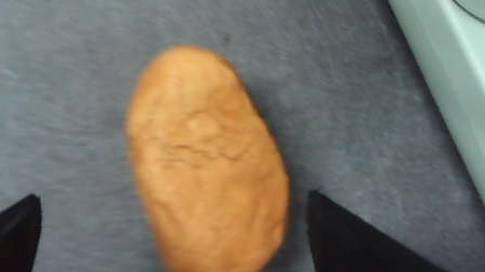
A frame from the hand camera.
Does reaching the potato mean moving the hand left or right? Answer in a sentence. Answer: To line up with the potato, the gripper must shift right.
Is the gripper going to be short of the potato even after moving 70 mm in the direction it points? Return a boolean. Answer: false
